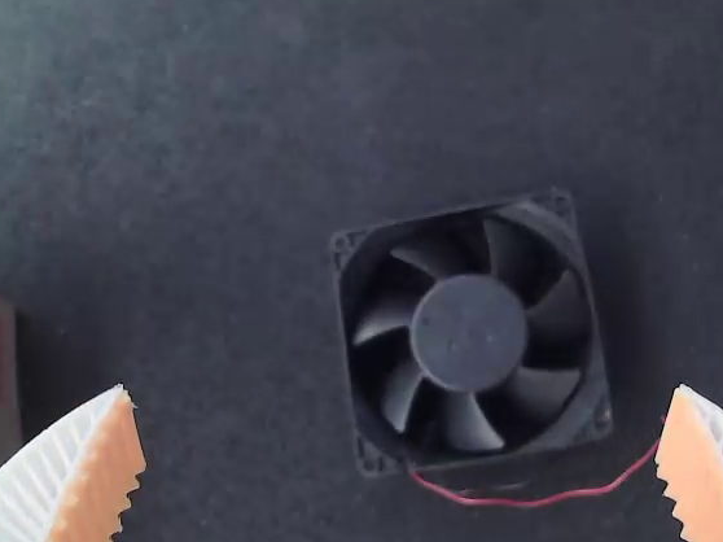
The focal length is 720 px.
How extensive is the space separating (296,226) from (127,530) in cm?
16.1

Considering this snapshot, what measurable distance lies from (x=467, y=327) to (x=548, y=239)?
0.147ft

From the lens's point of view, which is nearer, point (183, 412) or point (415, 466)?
point (415, 466)

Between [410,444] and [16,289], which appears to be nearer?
[410,444]

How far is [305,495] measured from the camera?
282 mm

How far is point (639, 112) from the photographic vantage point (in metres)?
0.291

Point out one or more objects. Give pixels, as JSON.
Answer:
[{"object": "red wire", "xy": [537, 502]}]

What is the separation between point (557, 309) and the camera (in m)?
0.251

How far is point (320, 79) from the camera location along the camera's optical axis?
32.8cm

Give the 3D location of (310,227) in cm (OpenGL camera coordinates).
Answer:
(-2.2, 1.9, -30.9)

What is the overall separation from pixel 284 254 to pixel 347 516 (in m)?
0.115

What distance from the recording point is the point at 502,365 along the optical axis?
0.247m

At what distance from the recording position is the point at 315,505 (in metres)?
0.280

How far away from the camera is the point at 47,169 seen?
0.352 meters

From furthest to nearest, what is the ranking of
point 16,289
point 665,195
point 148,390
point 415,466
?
point 16,289, point 148,390, point 665,195, point 415,466

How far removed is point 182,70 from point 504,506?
0.261 meters

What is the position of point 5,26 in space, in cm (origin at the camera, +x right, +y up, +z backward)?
(-24.5, 17.0, -39.7)

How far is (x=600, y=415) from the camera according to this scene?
23.2cm
